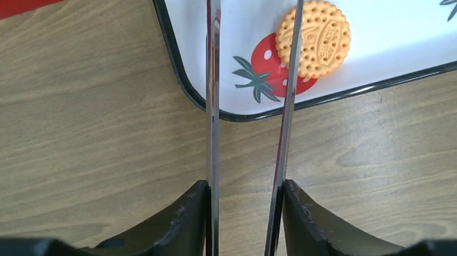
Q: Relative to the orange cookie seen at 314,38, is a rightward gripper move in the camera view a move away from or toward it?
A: Toward.
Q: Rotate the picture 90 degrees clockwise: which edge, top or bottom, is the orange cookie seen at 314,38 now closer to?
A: Bottom.
